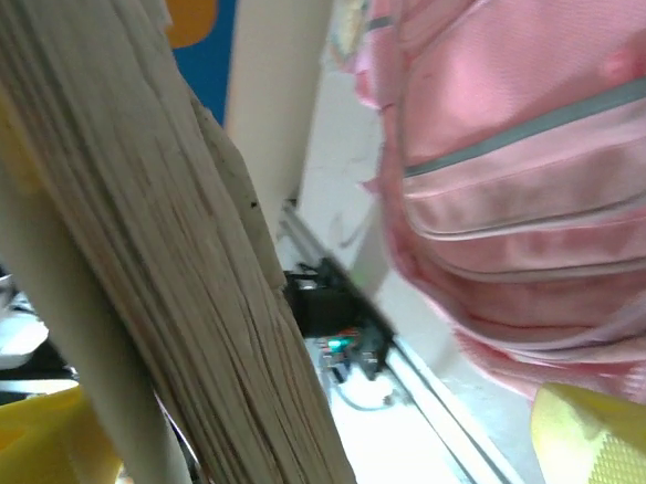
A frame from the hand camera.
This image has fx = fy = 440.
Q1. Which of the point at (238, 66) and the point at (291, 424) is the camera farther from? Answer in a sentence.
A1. Depth comparison of the point at (238, 66) and the point at (291, 424): the farther is the point at (238, 66).

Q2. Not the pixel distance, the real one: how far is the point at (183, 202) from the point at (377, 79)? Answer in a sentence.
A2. From the point at (183, 202) to the point at (377, 79) it is 15.3 inches.

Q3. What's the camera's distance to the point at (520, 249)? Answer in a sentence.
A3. From the lens, the point at (520, 249) is about 9.8 inches away.

